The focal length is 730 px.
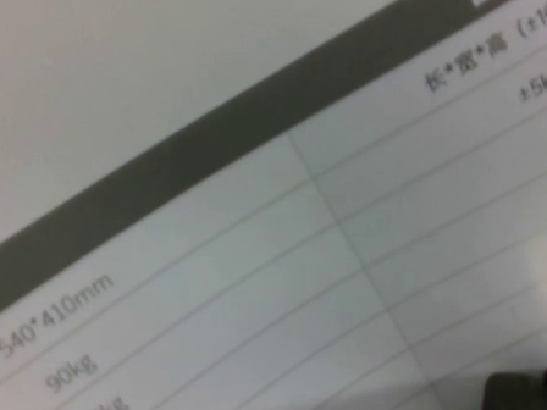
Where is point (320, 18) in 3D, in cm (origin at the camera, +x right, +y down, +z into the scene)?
(0.7, -2.8, 11.2)

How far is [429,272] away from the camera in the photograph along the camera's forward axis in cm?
11.9

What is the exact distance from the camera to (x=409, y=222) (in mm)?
118

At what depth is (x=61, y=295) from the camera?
0.109 m

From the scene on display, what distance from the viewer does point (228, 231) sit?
0.371 feet

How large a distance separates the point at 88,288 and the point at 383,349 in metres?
0.048

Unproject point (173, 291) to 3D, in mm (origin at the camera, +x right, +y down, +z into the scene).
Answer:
(-15, 13, 113)

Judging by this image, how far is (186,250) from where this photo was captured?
112 mm

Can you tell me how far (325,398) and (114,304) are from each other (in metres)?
0.037

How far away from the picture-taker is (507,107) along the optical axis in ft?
0.387

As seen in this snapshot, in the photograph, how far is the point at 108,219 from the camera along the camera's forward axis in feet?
0.360

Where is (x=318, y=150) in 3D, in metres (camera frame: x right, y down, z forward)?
(0.007, -0.008, 0.114)

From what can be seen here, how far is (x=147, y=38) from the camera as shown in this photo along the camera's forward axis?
10.8 cm

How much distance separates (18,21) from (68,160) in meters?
0.020

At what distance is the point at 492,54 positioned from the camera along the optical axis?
116 millimetres

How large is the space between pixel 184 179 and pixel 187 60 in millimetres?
18
